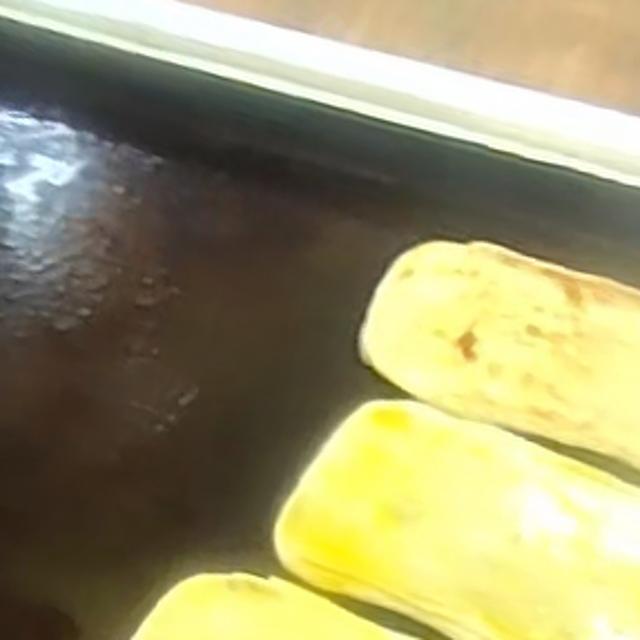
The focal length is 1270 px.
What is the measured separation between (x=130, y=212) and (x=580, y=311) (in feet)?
0.751

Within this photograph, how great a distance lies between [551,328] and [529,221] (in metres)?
0.070

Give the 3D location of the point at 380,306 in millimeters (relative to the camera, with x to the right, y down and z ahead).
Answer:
(27, -6, 582)

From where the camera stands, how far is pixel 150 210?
649 millimetres

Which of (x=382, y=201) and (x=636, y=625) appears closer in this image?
(x=636, y=625)

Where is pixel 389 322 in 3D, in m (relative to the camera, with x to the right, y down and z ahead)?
(0.031, 0.001, 0.574)

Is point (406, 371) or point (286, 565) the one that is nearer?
point (286, 565)

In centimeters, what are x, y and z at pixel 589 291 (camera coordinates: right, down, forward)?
(12.1, -1.2, 58.5)

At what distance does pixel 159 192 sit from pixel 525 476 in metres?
0.253

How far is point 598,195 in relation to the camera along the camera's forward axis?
0.614 metres

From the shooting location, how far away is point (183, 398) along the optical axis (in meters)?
0.562

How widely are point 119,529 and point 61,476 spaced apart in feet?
0.127

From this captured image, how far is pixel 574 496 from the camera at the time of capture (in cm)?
51.0

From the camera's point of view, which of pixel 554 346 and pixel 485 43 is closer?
pixel 554 346

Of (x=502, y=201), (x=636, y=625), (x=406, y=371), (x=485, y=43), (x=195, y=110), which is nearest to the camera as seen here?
(x=636, y=625)

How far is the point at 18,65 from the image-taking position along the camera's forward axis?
2.303ft

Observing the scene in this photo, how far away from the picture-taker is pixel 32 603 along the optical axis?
496 millimetres

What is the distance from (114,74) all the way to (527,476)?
0.327m

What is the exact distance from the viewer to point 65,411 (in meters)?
0.561

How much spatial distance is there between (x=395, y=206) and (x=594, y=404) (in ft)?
0.487

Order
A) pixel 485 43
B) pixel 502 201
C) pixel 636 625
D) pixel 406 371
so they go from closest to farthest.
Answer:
pixel 636 625, pixel 406 371, pixel 502 201, pixel 485 43

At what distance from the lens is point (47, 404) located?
566mm

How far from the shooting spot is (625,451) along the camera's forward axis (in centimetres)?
52.6
